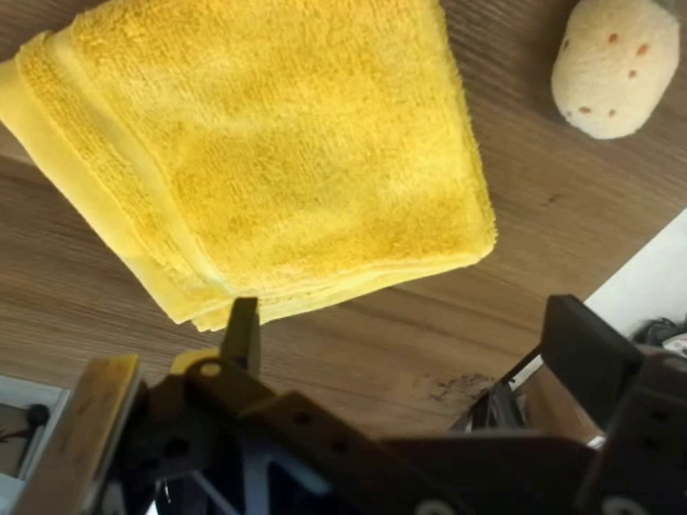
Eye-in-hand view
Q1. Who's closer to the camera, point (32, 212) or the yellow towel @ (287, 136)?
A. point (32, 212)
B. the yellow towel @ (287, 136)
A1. B

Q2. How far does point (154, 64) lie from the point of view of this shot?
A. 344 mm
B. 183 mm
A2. B

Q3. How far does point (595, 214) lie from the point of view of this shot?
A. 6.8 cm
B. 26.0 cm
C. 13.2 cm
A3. B

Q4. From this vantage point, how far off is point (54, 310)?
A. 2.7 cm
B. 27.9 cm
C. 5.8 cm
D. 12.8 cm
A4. B

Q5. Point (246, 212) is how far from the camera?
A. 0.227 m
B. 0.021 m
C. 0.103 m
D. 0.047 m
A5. A

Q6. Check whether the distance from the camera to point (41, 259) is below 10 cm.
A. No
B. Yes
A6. A

